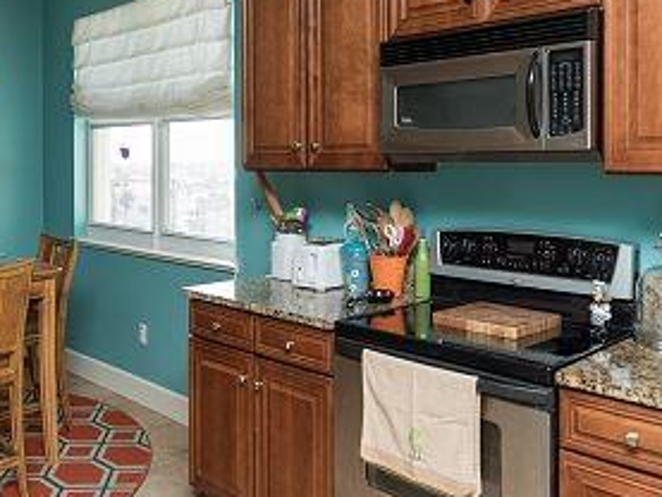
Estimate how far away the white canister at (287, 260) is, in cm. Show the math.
Edge pixels: (292, 233), (276, 279)
Actual size ≈ 20.4 cm
Size in pixels = sqrt((292 - 276)^2 + (279 - 233)^2) = 49 px
Focal length ≈ 740 px
Distance = focal length * actual size / size in pixels = 740 * 20.4 / 49 = 308.1 cm
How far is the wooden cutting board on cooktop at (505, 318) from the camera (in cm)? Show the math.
Edge pixels: (434, 313), (558, 330)
Actual size ≈ 35.6 cm
Size in pixels = sqrt((558 - 434)^2 + (330 - 313)^2) = 125 px
Distance = focal length * actual size / size in pixels = 740 * 35.6 / 125 = 210.8 cm
